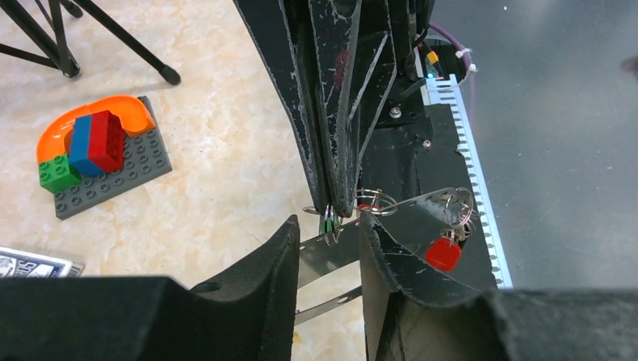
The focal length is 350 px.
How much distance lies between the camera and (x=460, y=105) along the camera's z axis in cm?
40.8

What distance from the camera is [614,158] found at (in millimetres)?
351

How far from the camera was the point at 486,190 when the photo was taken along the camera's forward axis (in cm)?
35.1

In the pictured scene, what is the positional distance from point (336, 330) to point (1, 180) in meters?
0.433

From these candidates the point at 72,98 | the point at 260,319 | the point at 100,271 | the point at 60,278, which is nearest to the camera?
the point at 60,278

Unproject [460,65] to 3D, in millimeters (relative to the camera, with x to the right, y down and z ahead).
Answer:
(182, -148, 439)

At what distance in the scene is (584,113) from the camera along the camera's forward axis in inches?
15.06

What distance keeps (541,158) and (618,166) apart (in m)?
0.076

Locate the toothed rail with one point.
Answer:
(478, 193)

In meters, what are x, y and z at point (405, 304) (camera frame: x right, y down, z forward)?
(0.015, 0.022, 0.062)

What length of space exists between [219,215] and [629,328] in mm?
369

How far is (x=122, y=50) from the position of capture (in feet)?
1.733

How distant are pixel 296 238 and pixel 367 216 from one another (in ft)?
0.120

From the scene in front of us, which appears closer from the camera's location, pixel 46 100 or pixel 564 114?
pixel 564 114

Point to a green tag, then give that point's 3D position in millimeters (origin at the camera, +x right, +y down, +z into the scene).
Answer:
[331, 221], at (5, 17, 146)

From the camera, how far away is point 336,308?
315 mm

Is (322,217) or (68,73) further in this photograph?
(68,73)

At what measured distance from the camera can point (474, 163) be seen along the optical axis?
1.206ft

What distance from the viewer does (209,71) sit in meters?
0.486

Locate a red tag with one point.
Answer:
(443, 253)
